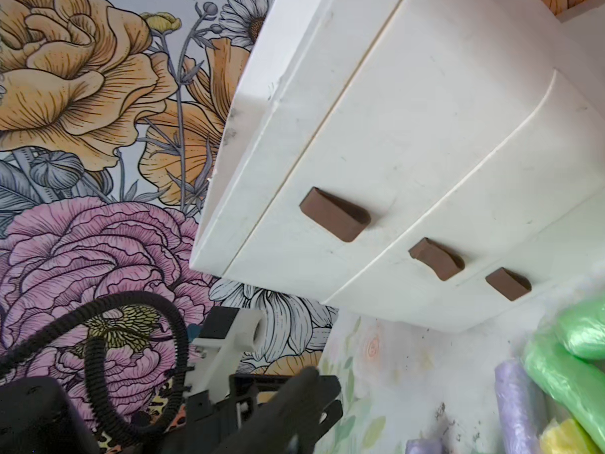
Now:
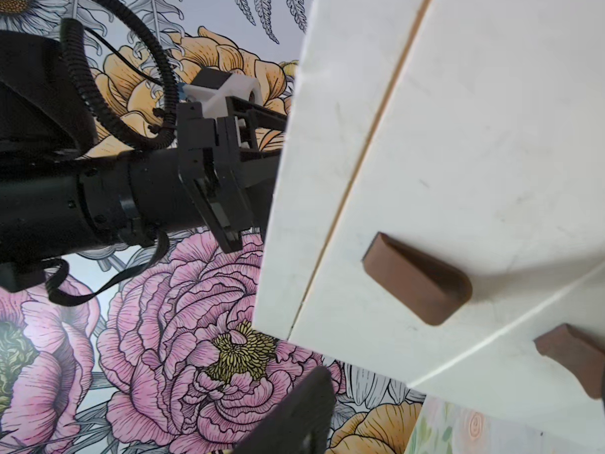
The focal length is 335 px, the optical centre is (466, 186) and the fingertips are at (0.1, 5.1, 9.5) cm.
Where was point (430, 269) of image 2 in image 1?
[346, 207]
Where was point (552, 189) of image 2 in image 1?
[416, 163]
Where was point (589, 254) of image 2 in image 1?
[433, 196]
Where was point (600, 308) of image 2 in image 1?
[443, 227]
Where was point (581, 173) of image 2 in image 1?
[429, 156]
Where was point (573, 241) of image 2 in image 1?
[424, 188]
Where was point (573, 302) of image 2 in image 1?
[428, 223]
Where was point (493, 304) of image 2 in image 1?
[382, 228]
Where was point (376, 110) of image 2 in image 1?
[319, 123]
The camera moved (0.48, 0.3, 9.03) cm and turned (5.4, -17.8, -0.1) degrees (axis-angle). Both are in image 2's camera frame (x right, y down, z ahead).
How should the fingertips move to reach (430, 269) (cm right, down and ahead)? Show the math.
Same point in image 1: (346, 207)
Lens distortion: small
With the camera's turn undone = (346, 207) rotated by (-5.4, 17.8, 0.1) degrees = (454, 237)
Disparity in y = 237 − 269 = -32 px
Pixels from centre = 237 − 186 = 51 px
Depth = (focal length × move down − pixels from centre × move ahead) ÷ disparity = (335 × 0.3 − 51 × 9.03) ÷ (-32) = (100.5 − 460.53) ÷ (-32) = -360.03 ÷ (-32) = 11.3 cm
Right of the camera ≈ -1.2 cm
Down from the camera ≈ 2.6 cm
Offset = (right, down, depth) − fingertips = (-1.2, 2.6, 11.3) − (0.1, 5.1, 9.5) = (-1.3, -2.5, 1.8) cm
Would the fingertips close on that exact spot? no
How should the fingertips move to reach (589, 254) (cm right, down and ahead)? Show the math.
Same point in image 1: (433, 196)
Lens distortion: small
With the camera's turn undone = (433, 196) rotated by (-5.4, 17.8, 0.1) degrees = (538, 229)
Disparity in x = 538 − 589 = -51 px
Pixels from centre = 538 − 466 = 72 px
Depth = (focal length × move right − pixels from centre × move ahead) ÷ disparity = (335 × 0.48 − 72 × 9.03) ÷ (-51) = (160.8 − 650.16) ÷ (-51) = -489.36 ÷ (-51) = 9.6 cm
Right of the camera = (x − centre x) × depth ÷ focal length = (589 − 466) × 9.6 ÷ 335 = 3.5 cm
Down from the camera = (y − centre y) × depth ÷ focal length = (254 − 186) × 9.6 ÷ 335 = 1.9 cm
Offset = (right, down, depth) − fingertips = (3.5, 1.9, 9.6) − (0.1, 5.1, 9.5) = (3.4, -3.2, 0.1) cm
Would the fingertips close on that exact spot? no
